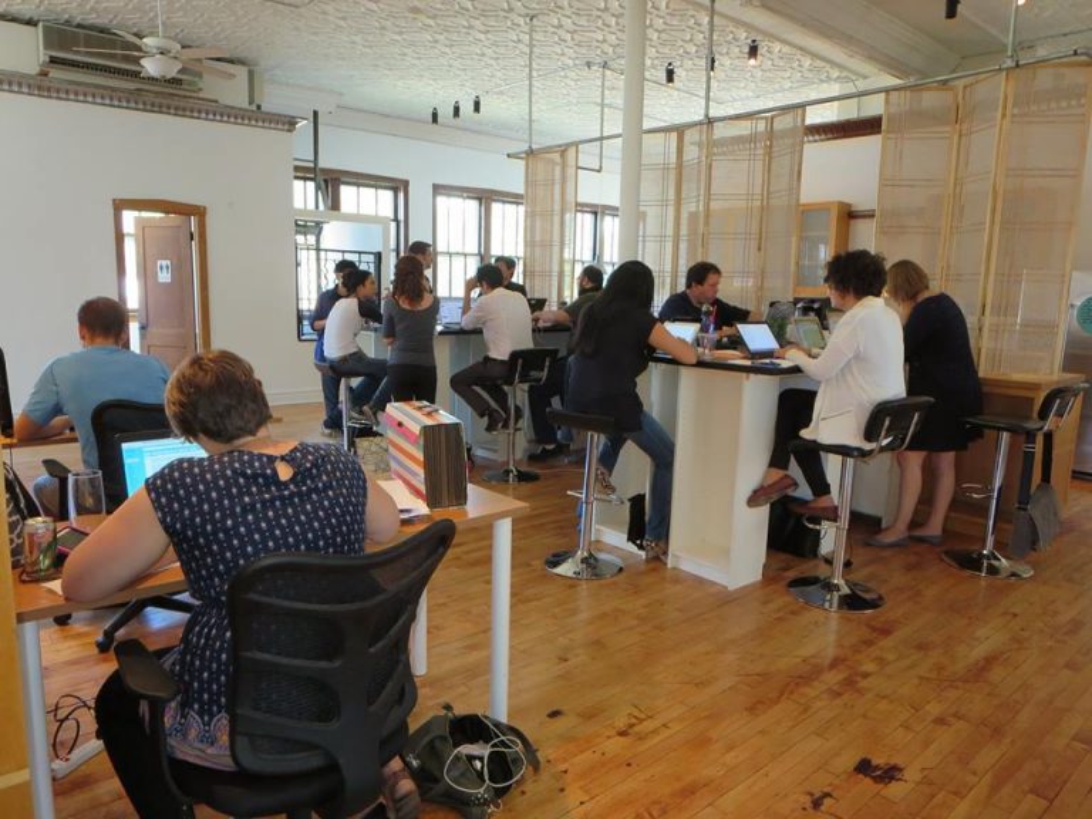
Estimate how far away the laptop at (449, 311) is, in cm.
709.4
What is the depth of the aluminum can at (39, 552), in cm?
171.0
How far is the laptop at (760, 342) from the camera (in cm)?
386.3
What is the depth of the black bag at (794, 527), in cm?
419.1
